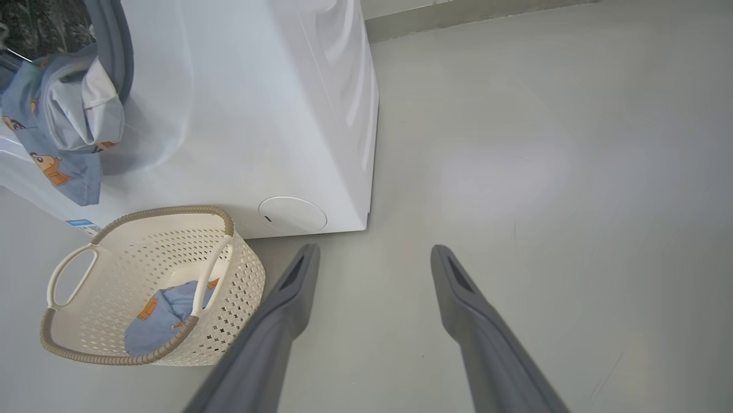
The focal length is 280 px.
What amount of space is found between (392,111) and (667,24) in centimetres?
73.6

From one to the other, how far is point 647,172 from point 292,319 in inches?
24.09

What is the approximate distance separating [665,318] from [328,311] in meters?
0.435

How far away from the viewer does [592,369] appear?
31.5 centimetres

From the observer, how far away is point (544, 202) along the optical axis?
0.459m

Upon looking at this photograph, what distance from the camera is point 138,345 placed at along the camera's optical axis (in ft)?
1.310

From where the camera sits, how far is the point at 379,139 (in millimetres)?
646

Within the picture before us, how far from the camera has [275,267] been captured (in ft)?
1.658

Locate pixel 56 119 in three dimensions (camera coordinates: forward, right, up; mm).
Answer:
(273, -316, 89)

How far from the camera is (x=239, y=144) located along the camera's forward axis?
13.21 inches

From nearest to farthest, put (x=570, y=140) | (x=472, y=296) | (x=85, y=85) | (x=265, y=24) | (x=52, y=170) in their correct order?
1. (x=472, y=296)
2. (x=265, y=24)
3. (x=85, y=85)
4. (x=52, y=170)
5. (x=570, y=140)

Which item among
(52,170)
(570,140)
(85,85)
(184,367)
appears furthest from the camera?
(570,140)

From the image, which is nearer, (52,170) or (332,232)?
(52,170)

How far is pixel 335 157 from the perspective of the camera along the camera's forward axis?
356mm

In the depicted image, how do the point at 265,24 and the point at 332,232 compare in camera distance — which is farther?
the point at 332,232

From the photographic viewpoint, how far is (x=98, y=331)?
426 millimetres

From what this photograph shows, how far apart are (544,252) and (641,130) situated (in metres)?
0.327

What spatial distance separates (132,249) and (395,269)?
0.469 meters

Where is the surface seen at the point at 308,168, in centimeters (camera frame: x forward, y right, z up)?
(36.5, -7.3, 4.8)

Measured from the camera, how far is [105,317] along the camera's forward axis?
1.468 feet

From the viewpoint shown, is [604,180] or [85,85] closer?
[85,85]

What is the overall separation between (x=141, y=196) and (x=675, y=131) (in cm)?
91.4

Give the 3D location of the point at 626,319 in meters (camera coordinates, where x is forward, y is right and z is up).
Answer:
(0.336, 0.322, -0.140)
